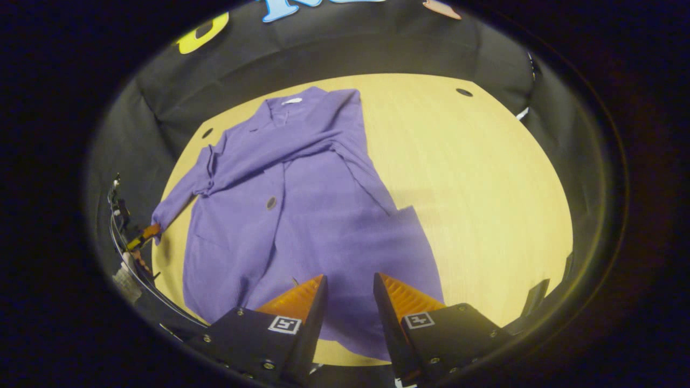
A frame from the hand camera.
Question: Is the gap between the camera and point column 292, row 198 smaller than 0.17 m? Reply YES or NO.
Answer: NO

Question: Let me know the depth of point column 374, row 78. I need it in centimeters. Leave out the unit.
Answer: 41.8

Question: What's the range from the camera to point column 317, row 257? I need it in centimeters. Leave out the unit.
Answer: 18.8

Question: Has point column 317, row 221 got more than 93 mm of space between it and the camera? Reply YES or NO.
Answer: YES

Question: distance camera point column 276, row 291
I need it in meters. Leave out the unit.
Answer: 0.175

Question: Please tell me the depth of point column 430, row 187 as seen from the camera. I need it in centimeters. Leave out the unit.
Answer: 21.3

